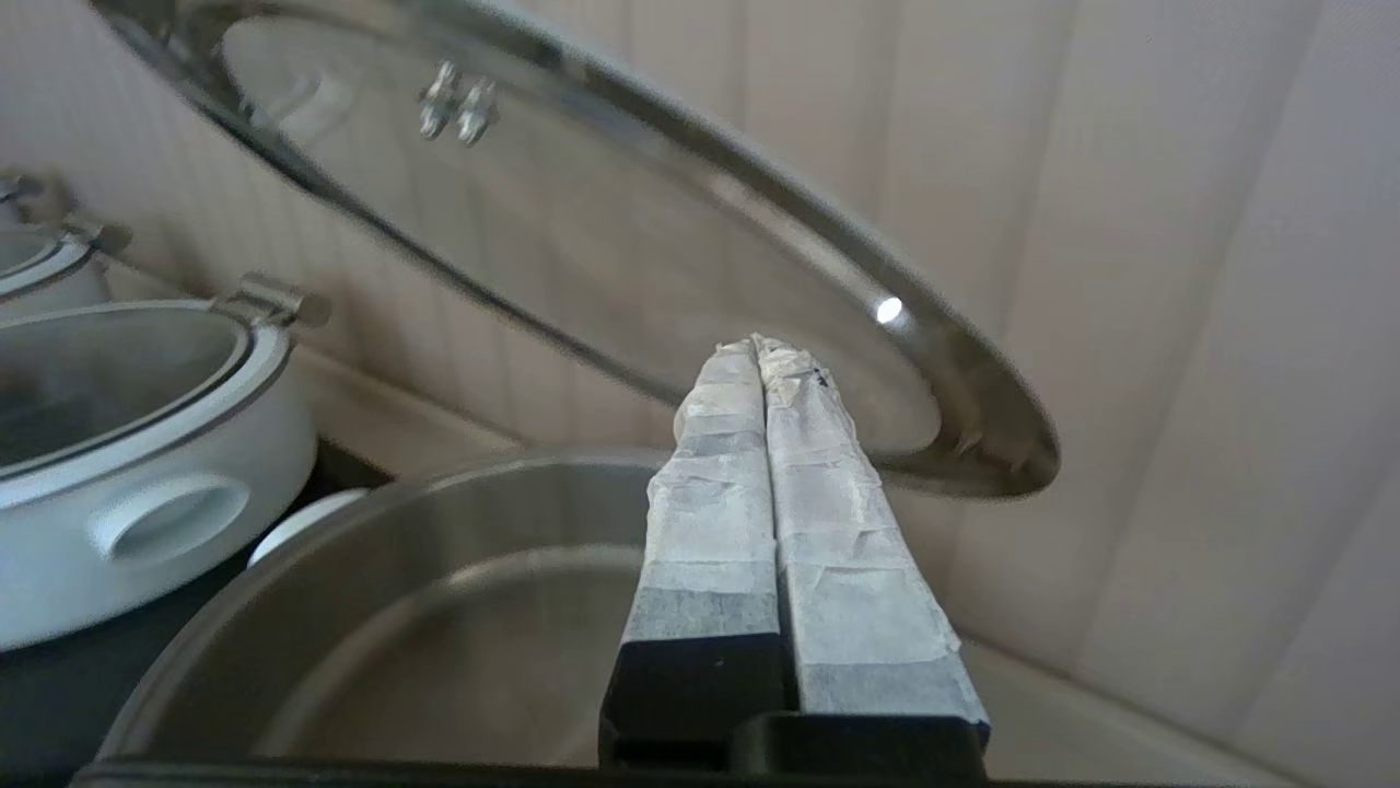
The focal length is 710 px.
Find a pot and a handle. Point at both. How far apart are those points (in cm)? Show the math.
Pot: at (158, 450), depth: about 45.8 cm
Handle: at (177, 512), depth: about 46.7 cm
Offset across the image: about 4.3 cm
Depth offset = 46.7 - 45.8 = 0.9 cm
Total distance = sqrt(offset across the image^2 + depth offset^2) = sqrt(4.3^2 + 0.9^2) = 4.4 cm
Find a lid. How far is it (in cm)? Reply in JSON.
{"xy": [104, 368], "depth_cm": 63.8}
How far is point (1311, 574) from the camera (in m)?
0.30
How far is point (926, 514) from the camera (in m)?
0.40
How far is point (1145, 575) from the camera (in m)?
0.34
